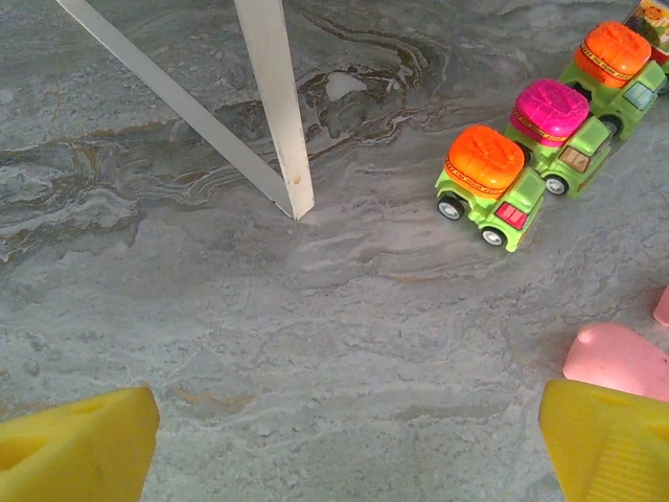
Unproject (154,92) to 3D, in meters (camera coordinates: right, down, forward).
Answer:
(-0.099, -0.085, 0.217)

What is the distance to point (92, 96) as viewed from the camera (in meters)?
0.216

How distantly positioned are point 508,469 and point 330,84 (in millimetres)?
200

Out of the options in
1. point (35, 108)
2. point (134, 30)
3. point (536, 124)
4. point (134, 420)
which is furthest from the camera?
point (134, 30)

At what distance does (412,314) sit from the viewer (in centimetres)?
18.0

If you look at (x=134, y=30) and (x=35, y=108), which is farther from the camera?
(x=134, y=30)

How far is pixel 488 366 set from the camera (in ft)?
0.566

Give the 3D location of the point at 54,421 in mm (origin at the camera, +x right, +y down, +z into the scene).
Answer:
(-51, 30, 73)

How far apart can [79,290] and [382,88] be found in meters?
0.179

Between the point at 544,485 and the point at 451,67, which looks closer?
the point at 544,485

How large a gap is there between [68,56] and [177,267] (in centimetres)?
14.4

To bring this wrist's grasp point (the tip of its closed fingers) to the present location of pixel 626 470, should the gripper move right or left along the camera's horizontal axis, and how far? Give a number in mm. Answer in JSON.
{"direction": "right", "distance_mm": 46}

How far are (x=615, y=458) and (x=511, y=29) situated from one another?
0.798ft

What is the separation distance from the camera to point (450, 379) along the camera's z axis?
0.559 feet

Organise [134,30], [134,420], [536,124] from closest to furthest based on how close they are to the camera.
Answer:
[134,420] < [536,124] < [134,30]

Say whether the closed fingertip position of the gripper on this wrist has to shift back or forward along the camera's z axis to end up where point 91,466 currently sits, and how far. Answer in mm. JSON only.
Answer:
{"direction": "back", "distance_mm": 23}

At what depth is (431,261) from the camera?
0.617 feet

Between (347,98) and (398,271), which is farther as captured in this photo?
(347,98)

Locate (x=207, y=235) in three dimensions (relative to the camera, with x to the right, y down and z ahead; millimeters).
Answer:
(-61, -7, 190)

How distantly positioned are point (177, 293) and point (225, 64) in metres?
0.130

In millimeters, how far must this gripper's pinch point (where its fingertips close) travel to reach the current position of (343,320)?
85

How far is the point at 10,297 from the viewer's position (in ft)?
0.583

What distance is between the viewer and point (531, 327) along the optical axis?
0.586 feet

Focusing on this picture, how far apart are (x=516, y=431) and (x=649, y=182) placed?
0.143 metres

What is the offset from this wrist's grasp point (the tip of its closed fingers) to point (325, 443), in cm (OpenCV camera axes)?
(-0.7, 4.1, 6.8)

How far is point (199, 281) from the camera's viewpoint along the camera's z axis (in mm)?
182

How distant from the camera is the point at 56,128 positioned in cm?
20.9
